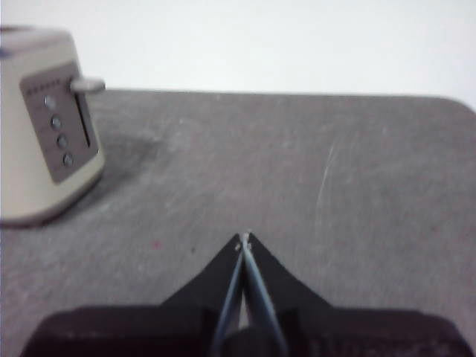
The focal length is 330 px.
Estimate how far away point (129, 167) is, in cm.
46.3
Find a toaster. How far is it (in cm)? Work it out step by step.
Position in the image: (52, 161)
Endpoints: (52, 29), (52, 216)
Size in pixels = 216 - 29 = 187 px
Physical size ~ 19.1 cm
Distance = focal length * physical size / size in pixels = 330 * 19.1 / 187 = 33.7 cm
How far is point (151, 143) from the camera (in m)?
0.53
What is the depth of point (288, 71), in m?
0.73
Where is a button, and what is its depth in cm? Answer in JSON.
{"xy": [67, 158], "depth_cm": 34.8}
